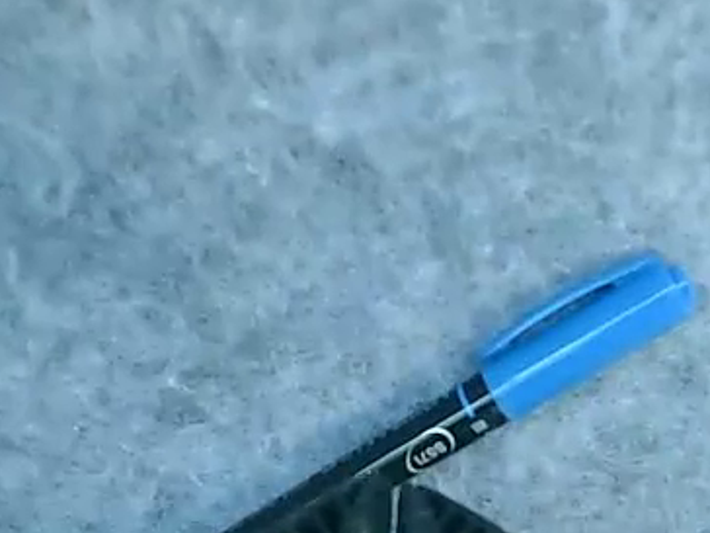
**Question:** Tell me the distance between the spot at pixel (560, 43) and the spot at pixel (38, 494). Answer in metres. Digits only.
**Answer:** 0.132

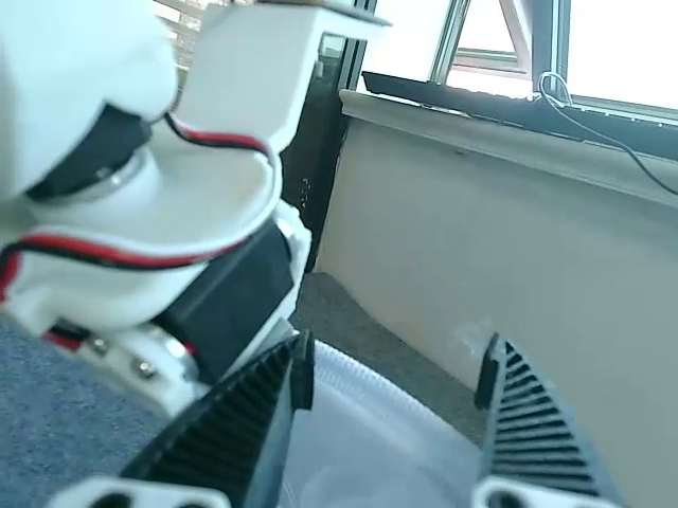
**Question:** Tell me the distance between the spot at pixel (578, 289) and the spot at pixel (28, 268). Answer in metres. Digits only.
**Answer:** 0.432

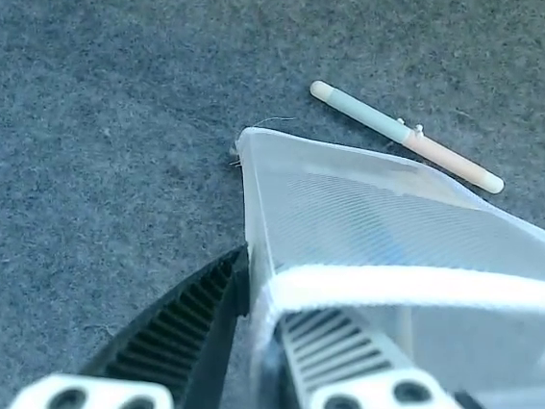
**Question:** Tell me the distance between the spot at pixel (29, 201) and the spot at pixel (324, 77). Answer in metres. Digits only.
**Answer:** 0.220

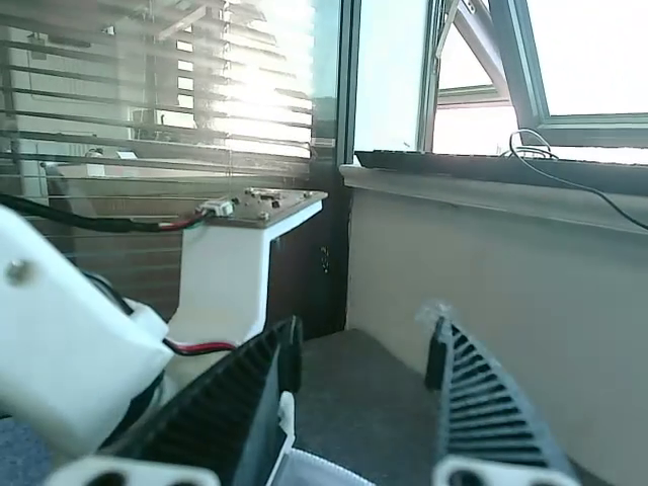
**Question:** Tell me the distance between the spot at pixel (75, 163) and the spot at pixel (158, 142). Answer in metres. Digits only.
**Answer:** 0.097

